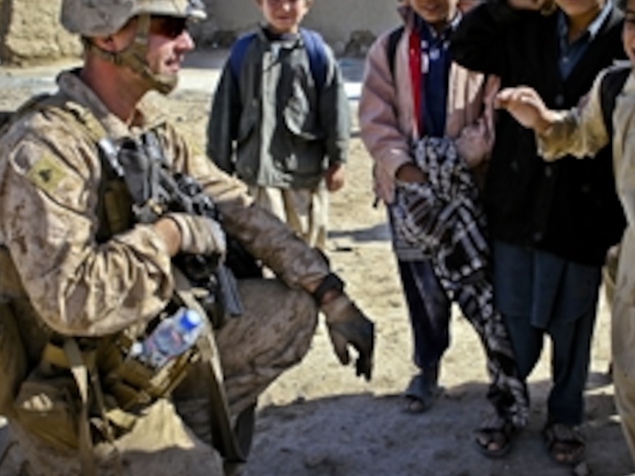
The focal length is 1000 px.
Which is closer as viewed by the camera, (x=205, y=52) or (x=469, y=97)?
(x=469, y=97)

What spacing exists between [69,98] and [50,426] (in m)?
0.96

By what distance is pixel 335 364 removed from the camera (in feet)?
14.8

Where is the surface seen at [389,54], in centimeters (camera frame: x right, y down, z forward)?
(27, -70, 378)

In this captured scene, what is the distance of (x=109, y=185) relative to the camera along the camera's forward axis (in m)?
2.91

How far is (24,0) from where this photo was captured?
46.4ft

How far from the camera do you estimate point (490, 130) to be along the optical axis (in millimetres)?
3537

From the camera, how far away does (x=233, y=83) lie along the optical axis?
4836mm

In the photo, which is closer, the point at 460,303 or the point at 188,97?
the point at 460,303

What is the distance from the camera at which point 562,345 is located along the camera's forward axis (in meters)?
3.55

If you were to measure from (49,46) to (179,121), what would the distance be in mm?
5910

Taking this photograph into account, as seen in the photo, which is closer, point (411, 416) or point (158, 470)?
point (158, 470)

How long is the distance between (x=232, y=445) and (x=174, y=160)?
953 millimetres

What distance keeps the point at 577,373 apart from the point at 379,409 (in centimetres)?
86

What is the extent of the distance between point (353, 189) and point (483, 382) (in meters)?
3.41

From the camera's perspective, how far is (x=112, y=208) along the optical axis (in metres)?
2.92

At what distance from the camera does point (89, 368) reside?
2.92 m

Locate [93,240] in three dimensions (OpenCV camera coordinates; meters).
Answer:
(-0.62, 0.01, 2.79)

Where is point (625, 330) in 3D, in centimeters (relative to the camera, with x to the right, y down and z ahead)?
(94, 28, 303)

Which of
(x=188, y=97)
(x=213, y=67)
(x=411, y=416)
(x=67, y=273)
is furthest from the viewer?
(x=213, y=67)

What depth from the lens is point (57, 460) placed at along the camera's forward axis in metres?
3.00

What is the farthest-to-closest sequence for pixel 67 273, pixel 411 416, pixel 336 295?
pixel 411 416
pixel 336 295
pixel 67 273

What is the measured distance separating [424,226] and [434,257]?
0.14 metres
